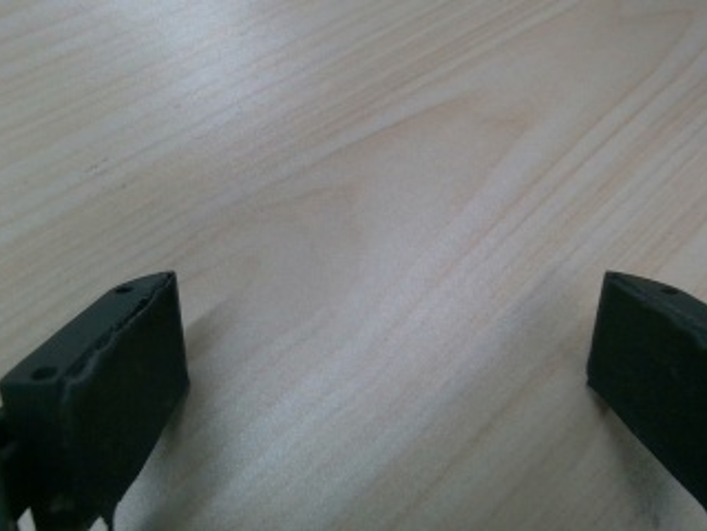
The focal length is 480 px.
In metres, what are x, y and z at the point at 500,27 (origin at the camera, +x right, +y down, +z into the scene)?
(0.048, -0.078, 0.157)

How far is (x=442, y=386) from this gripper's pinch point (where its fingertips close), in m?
0.025

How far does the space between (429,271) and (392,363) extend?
25 millimetres

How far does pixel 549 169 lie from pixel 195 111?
0.328ft

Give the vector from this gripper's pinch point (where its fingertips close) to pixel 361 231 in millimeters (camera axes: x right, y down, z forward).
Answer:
(-4, -16, 6)

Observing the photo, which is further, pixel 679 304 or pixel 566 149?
pixel 566 149

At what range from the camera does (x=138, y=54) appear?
0.148m

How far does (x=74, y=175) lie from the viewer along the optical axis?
0.410ft

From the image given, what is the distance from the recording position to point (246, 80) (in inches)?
5.64

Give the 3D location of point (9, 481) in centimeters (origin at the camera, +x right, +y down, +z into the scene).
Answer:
(-3.8, 2.4, 5.1)

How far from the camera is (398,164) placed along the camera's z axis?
0.425 feet

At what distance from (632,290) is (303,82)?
0.106 metres

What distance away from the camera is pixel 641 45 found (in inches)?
6.09

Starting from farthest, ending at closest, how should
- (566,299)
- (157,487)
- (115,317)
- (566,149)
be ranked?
(566,149), (566,299), (157,487), (115,317)

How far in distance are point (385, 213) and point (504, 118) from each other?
0.048 meters

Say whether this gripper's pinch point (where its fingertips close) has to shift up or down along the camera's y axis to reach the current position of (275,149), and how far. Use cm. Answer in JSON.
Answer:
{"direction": "up", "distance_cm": 3.9}

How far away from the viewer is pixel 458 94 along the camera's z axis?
0.467 ft

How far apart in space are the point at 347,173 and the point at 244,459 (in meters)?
0.074

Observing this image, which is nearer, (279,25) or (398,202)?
(398,202)

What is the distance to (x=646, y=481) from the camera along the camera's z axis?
0.095 m

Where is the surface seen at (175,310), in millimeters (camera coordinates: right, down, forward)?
(-32, 8, 84)

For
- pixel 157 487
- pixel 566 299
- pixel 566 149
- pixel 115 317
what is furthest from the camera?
pixel 566 149

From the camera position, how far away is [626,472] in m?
0.095

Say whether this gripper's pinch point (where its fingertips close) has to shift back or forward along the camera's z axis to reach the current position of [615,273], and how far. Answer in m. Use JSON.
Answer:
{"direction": "back", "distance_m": 0.028}

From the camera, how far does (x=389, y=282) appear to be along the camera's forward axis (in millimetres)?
113
